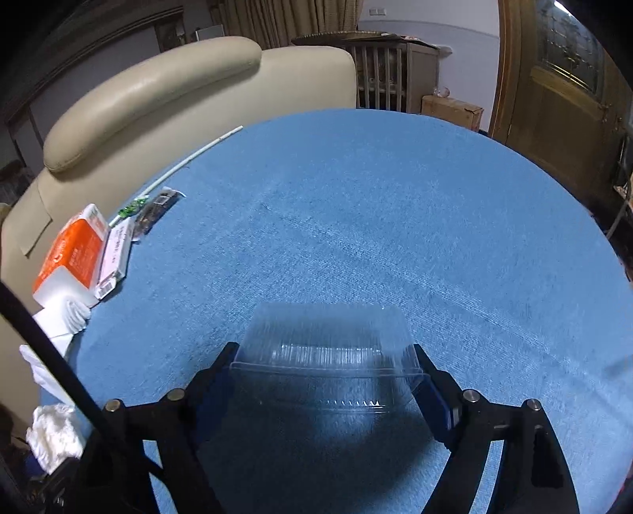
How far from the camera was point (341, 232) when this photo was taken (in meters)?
0.203

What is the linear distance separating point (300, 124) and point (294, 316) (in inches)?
15.66

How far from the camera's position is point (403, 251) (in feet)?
0.607

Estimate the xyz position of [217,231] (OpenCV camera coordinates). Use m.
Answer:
(-0.103, -0.047, 0.226)

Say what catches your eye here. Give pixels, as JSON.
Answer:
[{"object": "clear plastic clamshell box", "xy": [324, 356]}]

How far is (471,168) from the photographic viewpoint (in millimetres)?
262

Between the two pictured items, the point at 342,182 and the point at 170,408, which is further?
the point at 342,182

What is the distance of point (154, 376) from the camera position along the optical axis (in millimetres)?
140

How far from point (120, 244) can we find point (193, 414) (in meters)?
0.264

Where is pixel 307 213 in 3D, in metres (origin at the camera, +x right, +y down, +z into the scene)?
(-0.012, -0.061, 0.224)

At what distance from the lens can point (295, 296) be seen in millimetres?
171

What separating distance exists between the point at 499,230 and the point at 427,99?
193.3 centimetres

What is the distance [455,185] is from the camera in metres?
0.236

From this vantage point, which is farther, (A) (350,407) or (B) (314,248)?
(B) (314,248)

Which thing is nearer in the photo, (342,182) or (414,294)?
(414,294)

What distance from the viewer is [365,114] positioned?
0.406 metres

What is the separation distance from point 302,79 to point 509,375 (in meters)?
0.702

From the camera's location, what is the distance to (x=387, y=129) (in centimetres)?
34.7
